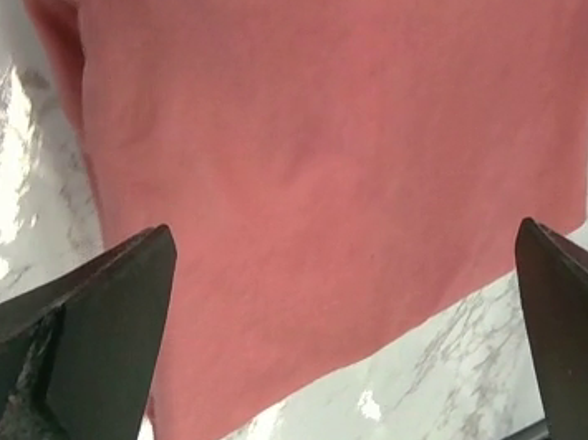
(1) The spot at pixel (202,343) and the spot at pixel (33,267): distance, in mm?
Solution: 68 millimetres
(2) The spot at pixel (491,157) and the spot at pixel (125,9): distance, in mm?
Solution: 212 millimetres
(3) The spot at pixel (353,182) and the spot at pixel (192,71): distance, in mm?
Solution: 96 millimetres
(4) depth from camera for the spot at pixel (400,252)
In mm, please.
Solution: 310 millimetres
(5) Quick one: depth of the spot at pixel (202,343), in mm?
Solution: 259 millimetres
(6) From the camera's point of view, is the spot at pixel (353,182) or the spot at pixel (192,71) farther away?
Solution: the spot at pixel (353,182)
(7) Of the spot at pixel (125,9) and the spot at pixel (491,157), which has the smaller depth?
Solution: the spot at pixel (125,9)
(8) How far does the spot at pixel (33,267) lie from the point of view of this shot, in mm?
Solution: 233 millimetres
